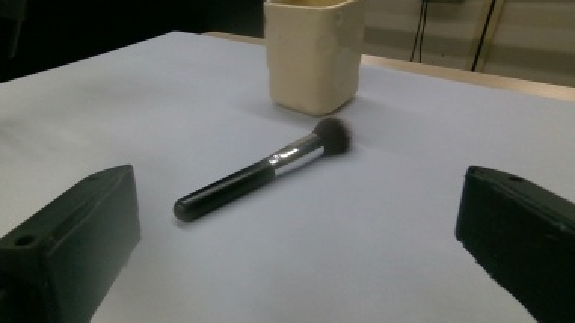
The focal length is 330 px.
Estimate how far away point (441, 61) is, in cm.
139.8
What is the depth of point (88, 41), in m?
1.192
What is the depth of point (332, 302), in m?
0.174
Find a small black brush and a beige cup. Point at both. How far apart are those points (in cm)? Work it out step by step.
Small black brush: pixel (328, 141), depth ≈ 27.5 cm
Beige cup: pixel (314, 18), depth ≈ 28.2 cm
Difference in the image plane ≈ 10.6 cm
Depth difference = 28.2 - 27.5 = 0.7 cm
Straight-line distance = √(difference in the image plane² + depth difference²) = √(10.6² + 0.7²) = 10.6 cm
